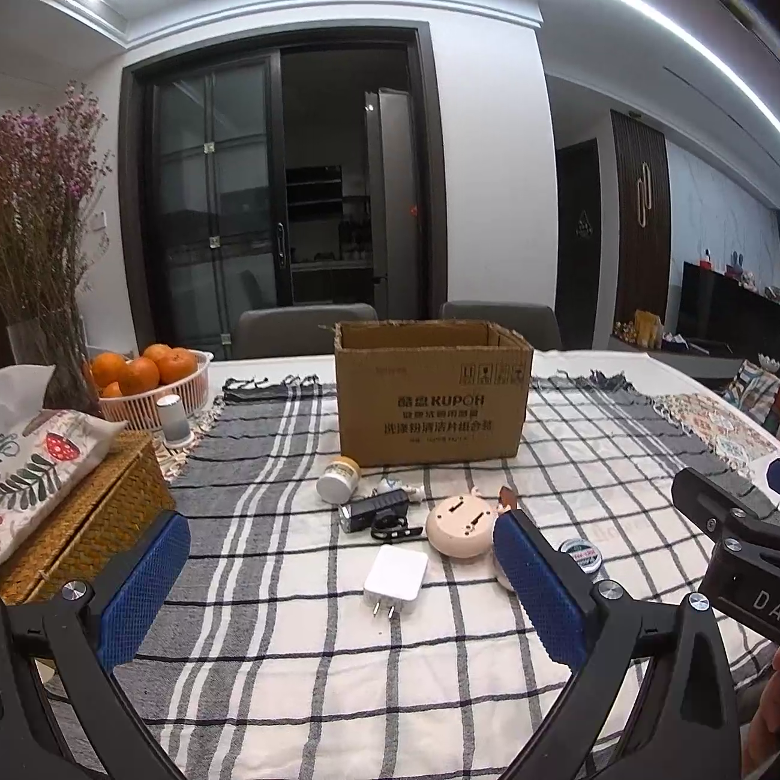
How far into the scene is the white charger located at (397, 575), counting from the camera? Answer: 10.9 in
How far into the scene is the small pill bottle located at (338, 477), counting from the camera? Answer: 15.0 in
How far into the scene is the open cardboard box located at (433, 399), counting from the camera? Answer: 16.0 in
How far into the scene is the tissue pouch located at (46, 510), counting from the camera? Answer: 8.8 in
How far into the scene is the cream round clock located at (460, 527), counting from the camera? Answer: 12.1 in
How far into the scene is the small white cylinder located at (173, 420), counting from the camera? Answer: 19.9 in
